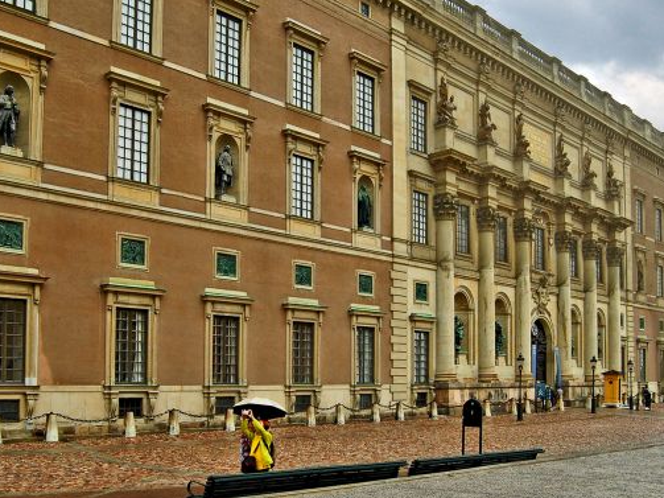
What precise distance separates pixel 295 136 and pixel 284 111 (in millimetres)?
931

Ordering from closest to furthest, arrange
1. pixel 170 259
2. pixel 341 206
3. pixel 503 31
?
pixel 170 259
pixel 341 206
pixel 503 31

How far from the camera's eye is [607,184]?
57.1m

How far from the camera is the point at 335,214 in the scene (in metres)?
34.8

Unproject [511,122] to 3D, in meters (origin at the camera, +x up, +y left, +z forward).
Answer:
(6.28, -8.89, 47.18)

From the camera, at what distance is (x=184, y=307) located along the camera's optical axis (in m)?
28.3

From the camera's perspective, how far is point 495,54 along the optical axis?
45.5m

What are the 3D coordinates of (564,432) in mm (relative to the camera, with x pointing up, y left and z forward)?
(-5797, -7340, 30071)

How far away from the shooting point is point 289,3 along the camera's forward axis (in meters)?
33.4

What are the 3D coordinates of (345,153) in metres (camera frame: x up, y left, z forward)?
(3.54, -0.49, 35.48)

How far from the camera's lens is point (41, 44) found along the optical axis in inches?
980

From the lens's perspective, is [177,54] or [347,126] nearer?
[177,54]

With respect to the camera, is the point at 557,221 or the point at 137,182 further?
the point at 557,221

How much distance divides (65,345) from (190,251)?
533 cm

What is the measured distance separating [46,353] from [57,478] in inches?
356

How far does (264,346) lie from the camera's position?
101 ft

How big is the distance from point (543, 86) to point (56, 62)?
30.7m

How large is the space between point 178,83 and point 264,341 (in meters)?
8.61

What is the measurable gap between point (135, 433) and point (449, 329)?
18.0 metres

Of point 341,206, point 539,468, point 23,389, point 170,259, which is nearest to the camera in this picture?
point 539,468

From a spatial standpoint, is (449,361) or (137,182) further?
(449,361)

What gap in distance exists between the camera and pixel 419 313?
127 feet

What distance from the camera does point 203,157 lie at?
29.5 m
